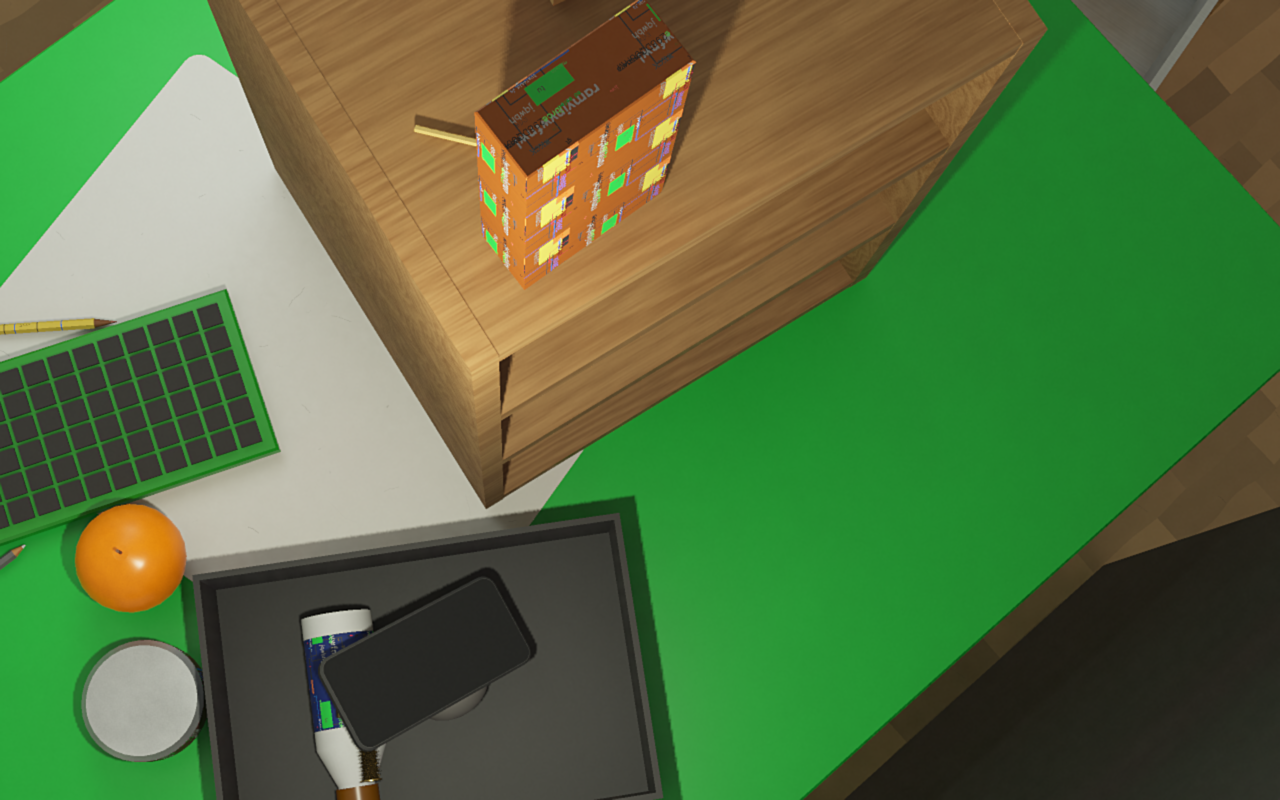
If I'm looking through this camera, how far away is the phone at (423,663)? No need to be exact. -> 1.2 metres.
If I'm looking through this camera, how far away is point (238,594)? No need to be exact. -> 1.3 metres.
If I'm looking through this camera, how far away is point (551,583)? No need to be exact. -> 1.3 metres.
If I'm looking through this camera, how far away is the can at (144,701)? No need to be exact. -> 1.3 metres.
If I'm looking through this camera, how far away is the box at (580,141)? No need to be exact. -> 0.7 metres.
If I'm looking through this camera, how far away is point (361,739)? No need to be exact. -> 1.2 metres.
